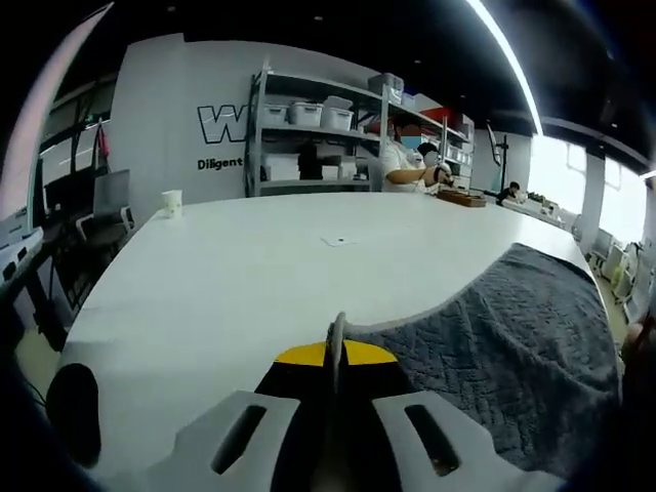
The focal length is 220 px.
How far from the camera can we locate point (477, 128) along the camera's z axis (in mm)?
4630

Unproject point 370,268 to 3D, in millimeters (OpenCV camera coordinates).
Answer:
(60, 35, 332)

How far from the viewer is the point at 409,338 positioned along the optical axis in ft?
0.601

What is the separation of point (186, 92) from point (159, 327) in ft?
8.853

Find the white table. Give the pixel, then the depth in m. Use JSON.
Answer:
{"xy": [226, 277], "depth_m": 0.277}

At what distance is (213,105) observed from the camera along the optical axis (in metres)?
1.841

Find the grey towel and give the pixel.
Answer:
(513,349)

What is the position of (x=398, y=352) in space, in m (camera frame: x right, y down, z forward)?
(0.058, 0.094, 0.168)

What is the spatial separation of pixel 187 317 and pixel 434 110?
5.379 meters

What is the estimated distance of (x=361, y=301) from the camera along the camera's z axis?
0.249 metres

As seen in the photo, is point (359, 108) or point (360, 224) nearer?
point (360, 224)

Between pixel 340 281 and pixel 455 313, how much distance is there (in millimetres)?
154

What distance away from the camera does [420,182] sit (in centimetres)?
149.0

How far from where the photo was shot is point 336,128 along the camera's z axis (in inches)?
83.52

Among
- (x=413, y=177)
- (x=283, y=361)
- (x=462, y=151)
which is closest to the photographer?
(x=283, y=361)

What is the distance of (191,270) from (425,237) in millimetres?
497

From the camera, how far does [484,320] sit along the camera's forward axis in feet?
0.630

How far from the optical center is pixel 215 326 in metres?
0.186

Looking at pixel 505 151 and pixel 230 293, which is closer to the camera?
pixel 230 293
